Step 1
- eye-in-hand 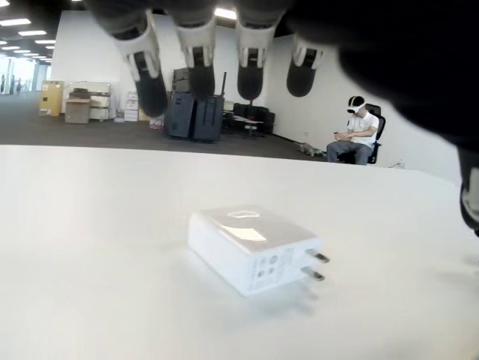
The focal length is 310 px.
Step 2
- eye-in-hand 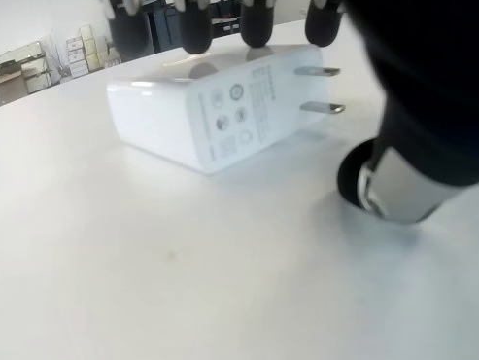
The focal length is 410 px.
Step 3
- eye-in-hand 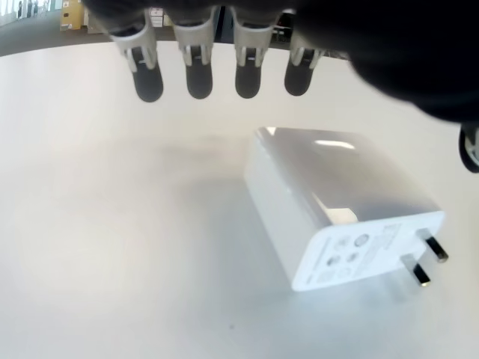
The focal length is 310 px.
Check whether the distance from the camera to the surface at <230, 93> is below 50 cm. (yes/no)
yes
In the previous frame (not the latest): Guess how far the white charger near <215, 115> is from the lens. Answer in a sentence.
The distance from the camera to the white charger near <215, 115> comes out to 11.7 cm.
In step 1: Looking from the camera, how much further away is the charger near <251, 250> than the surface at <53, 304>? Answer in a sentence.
How much farther the charger near <251, 250> is than the surface at <53, 304> from the camera: 4.1 cm.
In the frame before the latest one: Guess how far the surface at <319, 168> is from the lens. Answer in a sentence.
The z-distance from the camera to the surface at <319, 168> is 11.2 cm.
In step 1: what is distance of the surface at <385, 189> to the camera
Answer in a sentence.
The picture puts the surface at <385, 189> at a depth of 50.2 cm.
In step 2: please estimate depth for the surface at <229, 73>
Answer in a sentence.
The picture puts the surface at <229, 73> at a depth of 11.5 cm.
